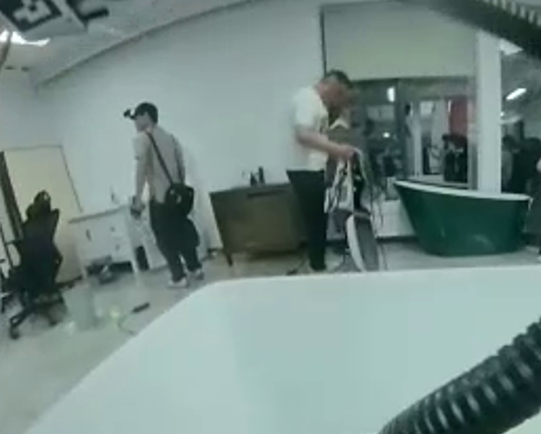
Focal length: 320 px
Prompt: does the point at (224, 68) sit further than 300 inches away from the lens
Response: nope

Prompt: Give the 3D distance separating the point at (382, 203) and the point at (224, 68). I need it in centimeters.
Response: 213.9 centimeters

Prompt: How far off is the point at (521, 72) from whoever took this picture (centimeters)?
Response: 246.4 centimeters

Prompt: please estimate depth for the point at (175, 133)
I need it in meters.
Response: 3.702 meters

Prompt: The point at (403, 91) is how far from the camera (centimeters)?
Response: 296.2 centimeters

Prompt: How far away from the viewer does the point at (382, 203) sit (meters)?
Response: 3.126 meters

